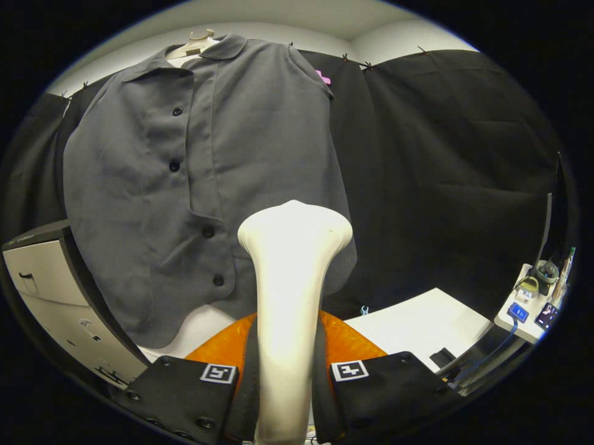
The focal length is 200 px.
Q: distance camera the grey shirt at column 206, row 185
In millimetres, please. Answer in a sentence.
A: Relative to the camera, the grey shirt at column 206, row 185 sits at a depth of 234 millimeters.
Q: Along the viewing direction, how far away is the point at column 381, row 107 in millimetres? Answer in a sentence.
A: The range from the camera to the point at column 381, row 107 is 956 millimeters.
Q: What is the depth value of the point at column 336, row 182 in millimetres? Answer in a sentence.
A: From the viewpoint of this photo, the point at column 336, row 182 is 287 millimeters away.
